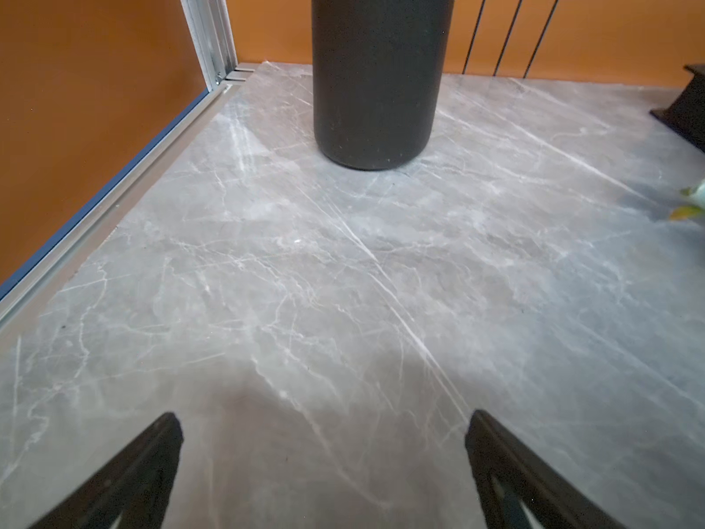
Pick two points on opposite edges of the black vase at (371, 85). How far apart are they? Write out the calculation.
Real span ≈ 9.1 cm
Edges: (313, 85), (439, 85)
Span in pixels = 439 - 313 = 126 px
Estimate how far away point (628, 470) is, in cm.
11.8
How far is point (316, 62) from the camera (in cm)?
21.3
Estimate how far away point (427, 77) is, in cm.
20.1
